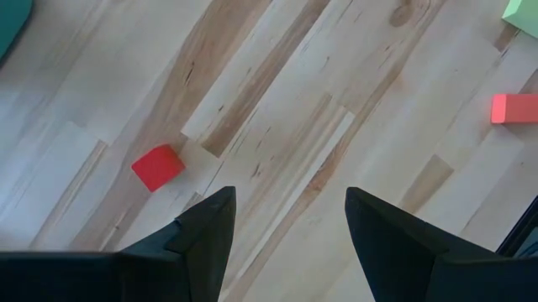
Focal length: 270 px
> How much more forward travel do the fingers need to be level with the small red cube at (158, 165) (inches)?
about 4.4 inches
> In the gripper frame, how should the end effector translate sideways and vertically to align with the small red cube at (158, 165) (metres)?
left 0.104 metres, down 0.032 metres
